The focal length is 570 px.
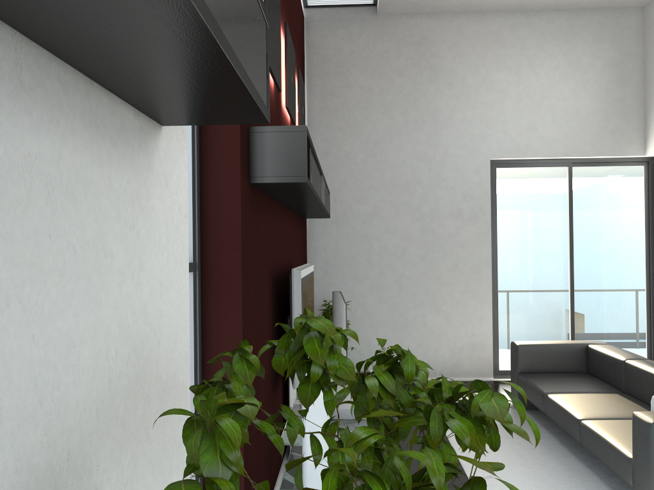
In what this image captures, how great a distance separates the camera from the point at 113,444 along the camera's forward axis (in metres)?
1.24

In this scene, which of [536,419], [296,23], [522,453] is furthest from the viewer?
[296,23]

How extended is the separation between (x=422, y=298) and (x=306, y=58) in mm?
3281

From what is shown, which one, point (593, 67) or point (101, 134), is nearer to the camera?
point (101, 134)

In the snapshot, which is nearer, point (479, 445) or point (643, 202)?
point (479, 445)

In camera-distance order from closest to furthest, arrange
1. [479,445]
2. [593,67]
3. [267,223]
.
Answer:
[479,445] < [267,223] < [593,67]

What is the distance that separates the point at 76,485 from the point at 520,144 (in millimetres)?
6683

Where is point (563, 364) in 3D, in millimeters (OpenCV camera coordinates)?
(2317, 1173, 5547)

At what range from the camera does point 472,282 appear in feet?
22.6

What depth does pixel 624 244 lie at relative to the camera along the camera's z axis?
696 cm

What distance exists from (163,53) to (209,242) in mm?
1794

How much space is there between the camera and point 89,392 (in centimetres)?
113

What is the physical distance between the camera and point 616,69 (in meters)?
6.85

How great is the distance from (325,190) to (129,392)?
4130 millimetres

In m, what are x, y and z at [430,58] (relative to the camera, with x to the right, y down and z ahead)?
(1.27, -2.29, 6.94)

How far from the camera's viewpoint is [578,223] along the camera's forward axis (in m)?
6.98

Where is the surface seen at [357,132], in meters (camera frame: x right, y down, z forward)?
(0.37, -1.39, 6.97)

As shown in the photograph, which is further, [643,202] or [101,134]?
[643,202]

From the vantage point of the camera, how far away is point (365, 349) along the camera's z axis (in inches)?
274

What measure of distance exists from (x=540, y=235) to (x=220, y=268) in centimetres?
528

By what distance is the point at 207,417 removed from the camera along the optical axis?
80 cm

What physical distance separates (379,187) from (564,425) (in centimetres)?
355

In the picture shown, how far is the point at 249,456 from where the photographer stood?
2.88m
